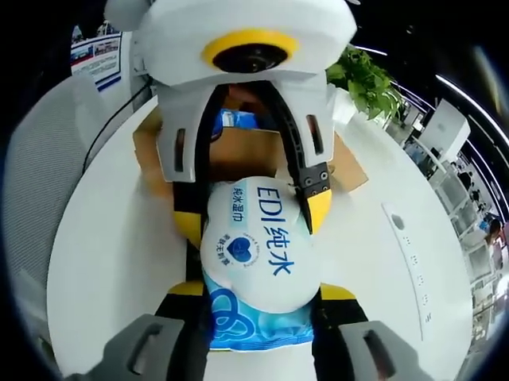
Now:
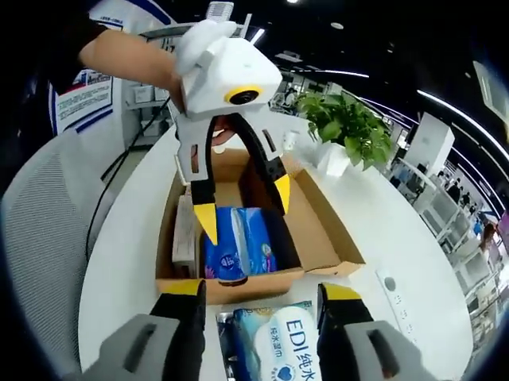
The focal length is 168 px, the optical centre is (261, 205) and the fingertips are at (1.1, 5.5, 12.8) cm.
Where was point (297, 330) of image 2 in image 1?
[271, 198]
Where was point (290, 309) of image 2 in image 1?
[267, 179]
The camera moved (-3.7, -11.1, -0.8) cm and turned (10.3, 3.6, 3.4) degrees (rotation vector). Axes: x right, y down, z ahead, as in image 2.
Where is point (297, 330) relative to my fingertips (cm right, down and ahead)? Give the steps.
Same point in image 1: (271, 198)
Lens distortion: too large to triangulate
Depth by eye ≈ 13.6 cm
Right of the camera ≈ 3.7 cm
Down from the camera ≈ 13.0 cm
From the fingertips = (right, down, depth) − fingertips = (3.7, 13.0, 13.6) − (1.1, 5.5, 12.8) = (2.6, 7.5, 0.8) cm
Would the fingertips close on that exact spot? no
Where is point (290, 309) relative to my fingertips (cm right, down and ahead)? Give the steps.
Same point in image 1: (267, 179)
Lens distortion: too large to triangulate
Depth by eye ≈ 15.5 cm
Right of the camera ≈ 3.1 cm
Down from the camera ≈ 11.4 cm
From the fingertips = (right, down, depth) − fingertips = (3.1, 11.4, 15.5) − (1.1, 5.5, 12.8) = (2.0, 5.9, 2.7) cm
Would the fingertips close on that exact spot? no
